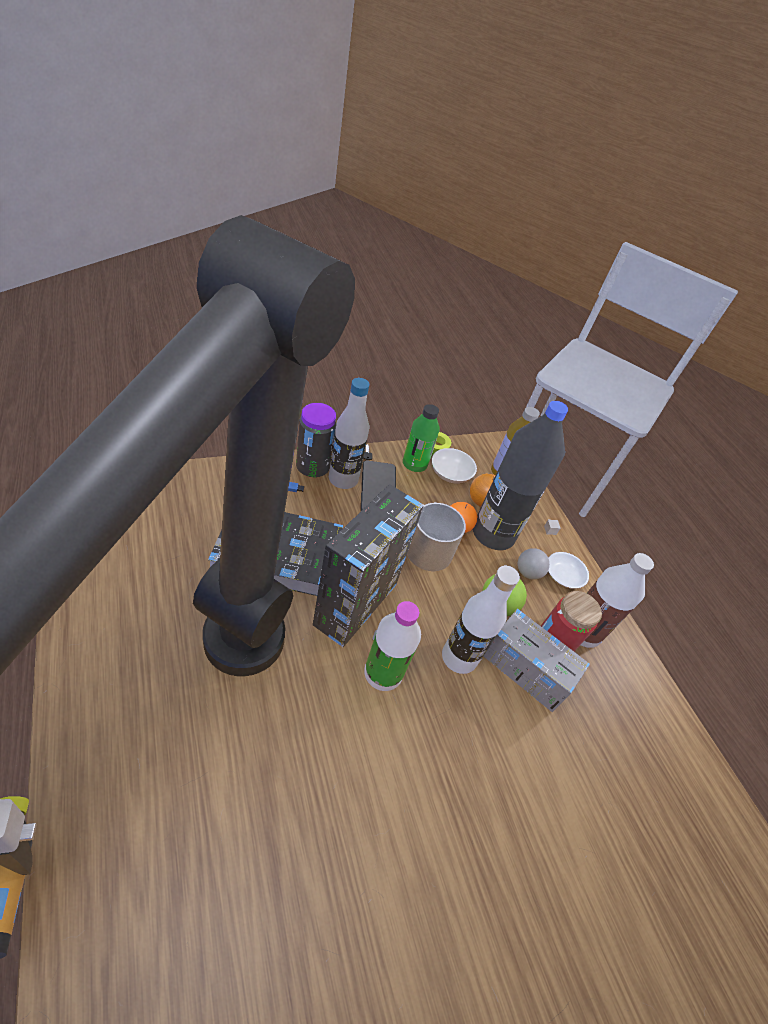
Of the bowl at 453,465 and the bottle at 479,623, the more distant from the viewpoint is the bowl.
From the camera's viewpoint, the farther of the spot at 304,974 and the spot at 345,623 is the spot at 345,623.
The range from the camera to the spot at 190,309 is 277.5 cm.
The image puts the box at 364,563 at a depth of 74.3 cm.
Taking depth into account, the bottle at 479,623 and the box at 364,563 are 18.9 cm apart.
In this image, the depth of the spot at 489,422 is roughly 261.0 cm.
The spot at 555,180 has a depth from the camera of 324.9 cm.
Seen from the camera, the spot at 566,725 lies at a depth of 87.4 cm.
